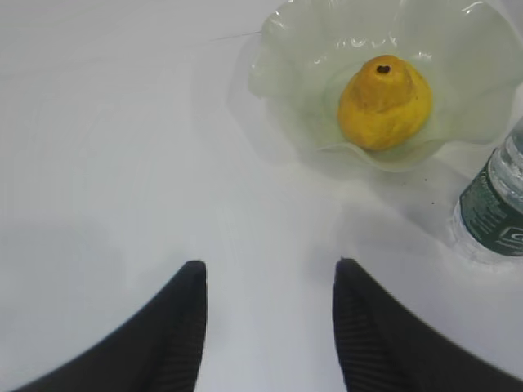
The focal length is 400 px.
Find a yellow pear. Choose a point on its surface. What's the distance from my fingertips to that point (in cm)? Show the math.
Where the fingertips would meet: at (269, 288), depth ≈ 12.0 cm
Yellow pear: at (384, 101), depth ≈ 29.5 cm
Forward = object depth - fingertip depth = 29.5 - 12.0 = 17.5 cm
Right of the fingertips ≈ 8.7 cm
Down from the fingertips ≈ -9.1 cm
Straight-line distance = √(forward² + right² + down²) = √(17.5² + 8.7² + (-9.1)²) = 21.6 cm
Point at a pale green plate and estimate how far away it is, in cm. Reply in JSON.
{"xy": [301, 65], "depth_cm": 38.9}
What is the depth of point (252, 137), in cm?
37.2
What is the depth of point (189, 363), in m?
0.10
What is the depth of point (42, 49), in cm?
46.6
